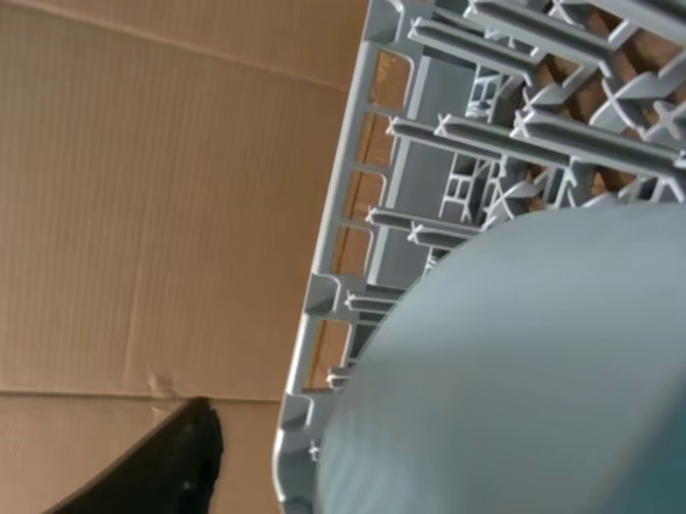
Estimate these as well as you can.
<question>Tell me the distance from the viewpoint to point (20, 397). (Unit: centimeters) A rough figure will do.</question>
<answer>47 cm.</answer>
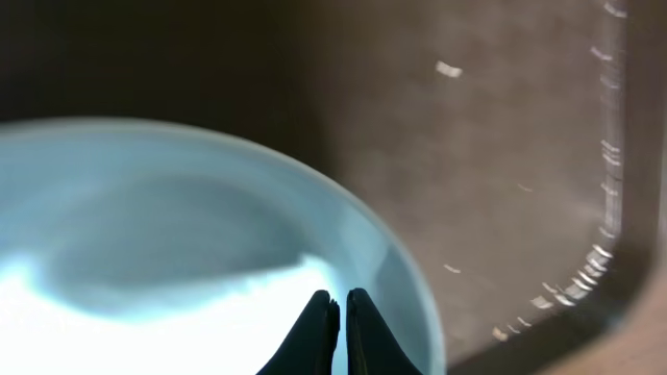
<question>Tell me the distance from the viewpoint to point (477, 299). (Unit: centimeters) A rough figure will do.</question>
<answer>14 cm.</answer>
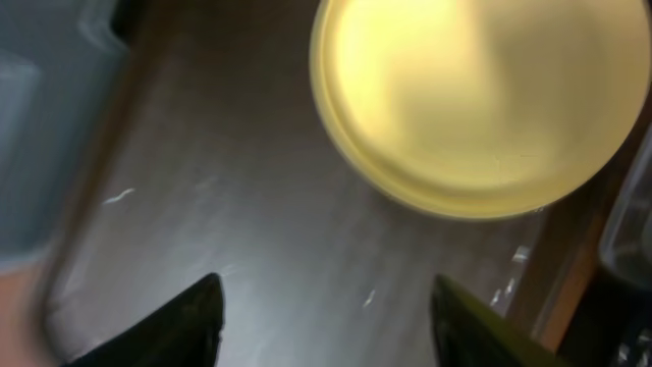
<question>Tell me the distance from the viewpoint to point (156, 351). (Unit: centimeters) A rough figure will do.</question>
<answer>6 cm.</answer>
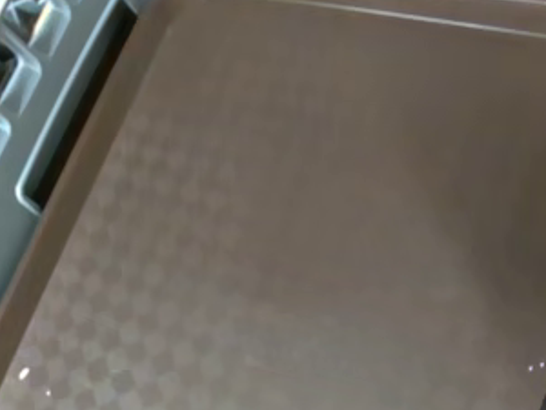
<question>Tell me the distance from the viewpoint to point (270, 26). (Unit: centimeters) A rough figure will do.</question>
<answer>37 cm.</answer>
